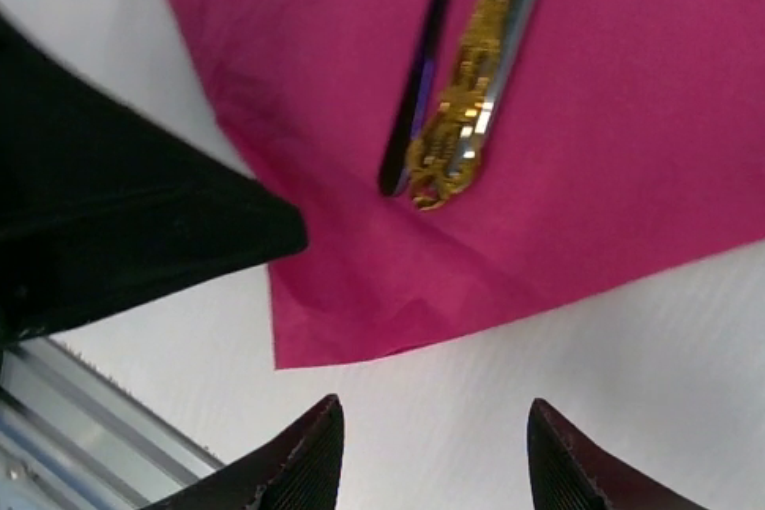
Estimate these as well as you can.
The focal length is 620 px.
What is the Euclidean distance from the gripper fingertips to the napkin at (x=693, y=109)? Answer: 4.4 inches
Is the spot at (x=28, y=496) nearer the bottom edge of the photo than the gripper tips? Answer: yes
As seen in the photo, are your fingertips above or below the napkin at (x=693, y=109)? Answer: below
